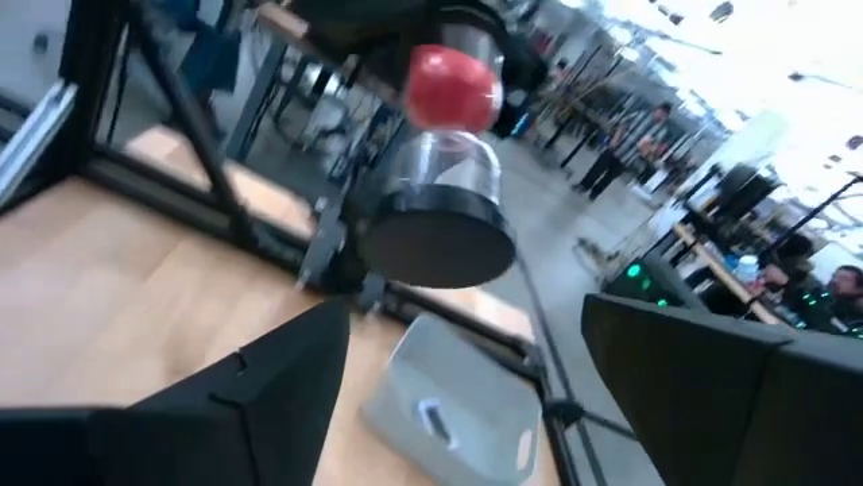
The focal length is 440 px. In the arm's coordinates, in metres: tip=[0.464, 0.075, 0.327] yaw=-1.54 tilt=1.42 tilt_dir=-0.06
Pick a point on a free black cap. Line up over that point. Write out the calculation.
Free black cap: pixel (438, 242)
Going straight down, the gripper lands: below the picture
Error right in the picture ≈ -0.011 m
Error up in the picture ≈ 0.022 m
Picture right, in the arm's axes = (cos(yaw), sin(yaw)) = (cos(-1.54), sin(-1.54)) = (0.031, -1.000)
Picture up, in the arm's axes = (-sin(yaw), cos(yaw)) = (1.000, 0.031)
Move = error right · picture right + error up · picture up = -0.011 · (0.031, -1.000) + 0.022 · (1.000, 0.031) = (0.022, 0.012) m
Target = tip + move = (0.464, 0.075) + (0.022, 0.012) = (0.486, 0.087) m
Distance to move = √(0.022² + 0.012²) = 0.025 m
Lined up already (within 0.02 m)? 0.025 ≥ 0.02, so no
